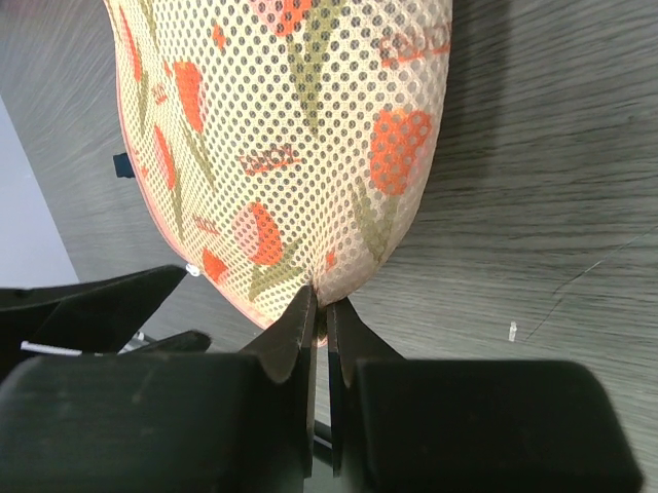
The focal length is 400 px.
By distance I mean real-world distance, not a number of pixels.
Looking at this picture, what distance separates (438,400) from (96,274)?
0.665 meters

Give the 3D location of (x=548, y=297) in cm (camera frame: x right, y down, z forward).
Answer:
(7.3, 1.7, 13.3)

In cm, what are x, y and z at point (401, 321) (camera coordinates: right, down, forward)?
(3.3, 3.5, 18.5)

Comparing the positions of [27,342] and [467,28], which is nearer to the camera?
[467,28]

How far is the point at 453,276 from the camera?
6.17 inches

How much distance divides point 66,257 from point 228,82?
0.718 m

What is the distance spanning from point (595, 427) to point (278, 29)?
0.342 ft

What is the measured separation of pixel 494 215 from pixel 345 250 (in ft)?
0.189

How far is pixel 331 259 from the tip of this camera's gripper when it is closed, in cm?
3.5

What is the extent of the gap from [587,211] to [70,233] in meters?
0.693

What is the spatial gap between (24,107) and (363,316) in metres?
0.590

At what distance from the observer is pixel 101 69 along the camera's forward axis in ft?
1.048

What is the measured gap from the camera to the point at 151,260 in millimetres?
395

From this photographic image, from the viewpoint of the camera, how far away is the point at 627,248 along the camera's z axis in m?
0.112

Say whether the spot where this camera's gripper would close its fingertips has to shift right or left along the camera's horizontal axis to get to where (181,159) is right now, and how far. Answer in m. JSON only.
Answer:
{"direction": "left", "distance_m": 0.058}

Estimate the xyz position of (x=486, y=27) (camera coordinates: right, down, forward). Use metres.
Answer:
(0.046, -0.065, 0.118)

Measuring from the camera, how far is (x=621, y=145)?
0.105 meters

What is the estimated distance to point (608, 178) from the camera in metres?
0.110

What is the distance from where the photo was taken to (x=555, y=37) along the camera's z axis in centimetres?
10.7

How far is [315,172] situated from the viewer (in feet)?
0.368

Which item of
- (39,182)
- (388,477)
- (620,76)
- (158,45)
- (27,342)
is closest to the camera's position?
(388,477)

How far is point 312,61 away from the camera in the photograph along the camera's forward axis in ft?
0.323

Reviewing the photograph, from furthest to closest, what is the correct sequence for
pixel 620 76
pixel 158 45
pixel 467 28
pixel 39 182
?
pixel 39 182
pixel 158 45
pixel 467 28
pixel 620 76

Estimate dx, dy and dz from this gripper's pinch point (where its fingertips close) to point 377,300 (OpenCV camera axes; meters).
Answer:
(0.025, 0.008, 0.042)

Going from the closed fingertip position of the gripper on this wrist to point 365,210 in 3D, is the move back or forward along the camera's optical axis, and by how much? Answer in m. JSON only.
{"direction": "back", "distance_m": 0.043}

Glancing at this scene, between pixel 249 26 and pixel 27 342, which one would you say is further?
pixel 27 342

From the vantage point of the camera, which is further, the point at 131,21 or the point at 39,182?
the point at 39,182
